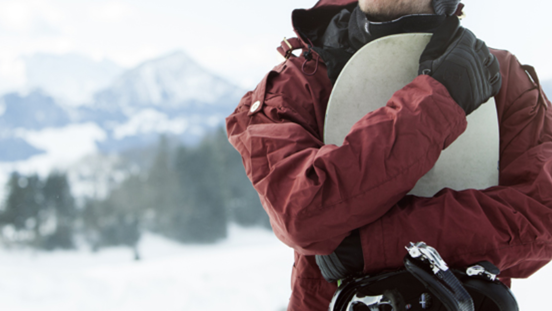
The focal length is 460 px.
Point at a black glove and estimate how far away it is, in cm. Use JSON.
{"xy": [461, 65], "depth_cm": 71.6}
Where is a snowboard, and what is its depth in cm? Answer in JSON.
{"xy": [393, 76], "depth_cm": 86.5}
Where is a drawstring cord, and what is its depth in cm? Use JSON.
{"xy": [309, 58], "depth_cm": 92.1}
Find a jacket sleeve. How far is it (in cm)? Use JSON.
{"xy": [335, 172], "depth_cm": 66.9}
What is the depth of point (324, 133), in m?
0.834
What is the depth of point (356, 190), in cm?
66.9
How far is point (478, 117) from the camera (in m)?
0.846
